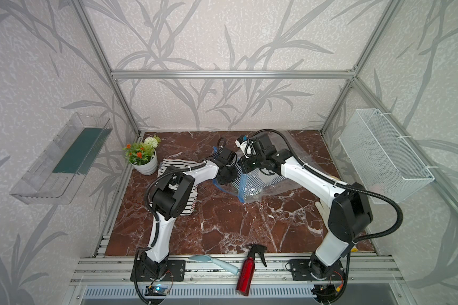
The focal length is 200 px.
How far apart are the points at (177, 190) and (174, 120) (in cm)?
74.6
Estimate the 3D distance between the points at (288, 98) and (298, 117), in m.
0.17
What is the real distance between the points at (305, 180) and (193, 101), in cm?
77.5
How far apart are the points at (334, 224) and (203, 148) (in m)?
0.80
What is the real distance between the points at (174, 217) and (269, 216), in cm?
50.4
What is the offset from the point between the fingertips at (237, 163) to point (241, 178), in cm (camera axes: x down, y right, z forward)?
6.1, 1.6, -2.8
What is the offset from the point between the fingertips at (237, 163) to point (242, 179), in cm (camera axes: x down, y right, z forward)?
6.7, 1.9, -3.2
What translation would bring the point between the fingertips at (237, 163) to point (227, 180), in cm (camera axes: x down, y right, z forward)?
7.7, -4.3, 2.4
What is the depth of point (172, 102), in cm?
111.1
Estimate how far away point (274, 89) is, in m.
1.06
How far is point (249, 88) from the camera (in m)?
1.05
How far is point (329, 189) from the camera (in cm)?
49.2
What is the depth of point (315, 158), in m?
1.10
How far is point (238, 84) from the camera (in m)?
1.03
